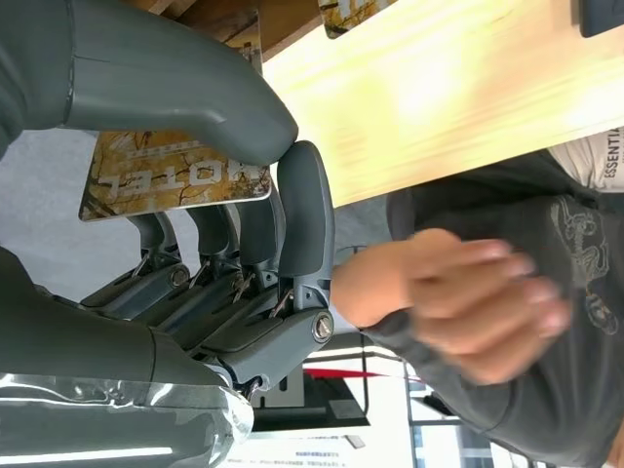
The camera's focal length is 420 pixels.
The 3D distance between the spot at pixel column 539, row 178 and the spot at pixel column 543, row 178 comes to 0.006 m.
The spot at pixel column 588, row 333 and the spot at pixel column 556, row 392 sit about 0.093 m from each other.
The Euclidean distance from the spot at pixel column 550, row 247 to the spot at pixel column 563, row 266 measures 0.030 m.
The spot at pixel column 543, row 178 sits 0.618 m from the camera.
Out of the spot at pixel column 566, row 445 and the spot at pixel column 539, row 178, closest to the camera is the spot at pixel column 566, row 445.
